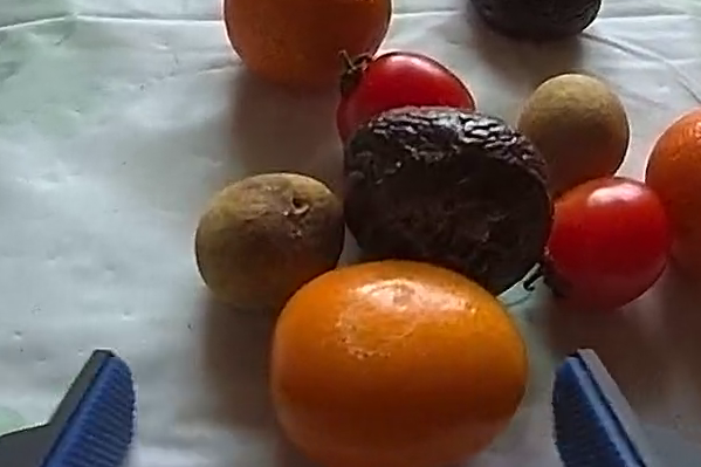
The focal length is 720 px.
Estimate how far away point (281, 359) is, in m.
0.105
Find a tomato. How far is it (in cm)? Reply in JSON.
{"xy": [609, 248], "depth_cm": 13.0}
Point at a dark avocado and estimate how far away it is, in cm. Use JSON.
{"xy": [439, 185], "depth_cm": 11.7}
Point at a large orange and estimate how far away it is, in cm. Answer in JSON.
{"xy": [400, 364], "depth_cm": 10.0}
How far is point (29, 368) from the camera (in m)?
0.122
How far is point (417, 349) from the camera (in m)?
0.101
